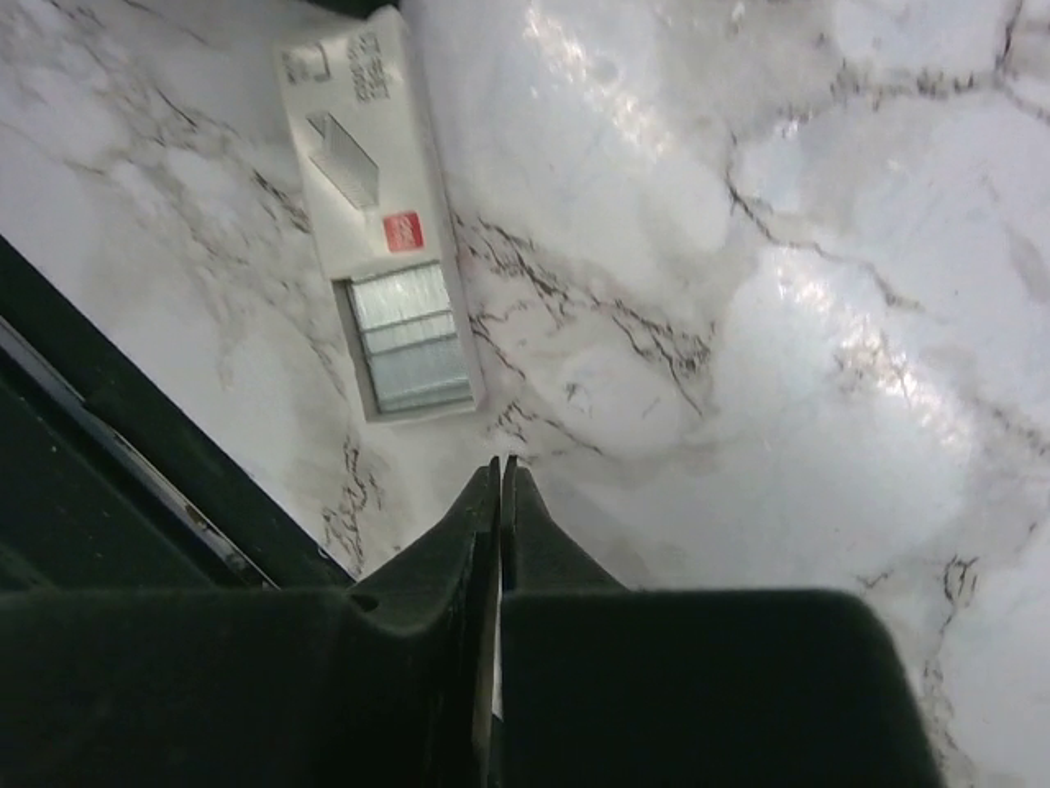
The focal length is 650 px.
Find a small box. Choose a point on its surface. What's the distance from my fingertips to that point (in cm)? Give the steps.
Where the fingertips would meet: at (502, 482), depth ≈ 14.9 cm
Small box: at (351, 81), depth ≈ 14.3 cm
Ahead = object depth - fingertip depth = 14.3 - 14.9 = -0.6 cm
Right of the fingertips ≈ -3.4 cm
Down from the fingertips ≈ -9.0 cm
Distance = √(ahead² + right² + down²) = √((-0.6)² + (-3.4)² + (-9.0)²) = 9.6 cm
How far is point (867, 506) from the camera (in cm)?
16.3
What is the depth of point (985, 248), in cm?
14.6
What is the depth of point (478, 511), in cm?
11.3
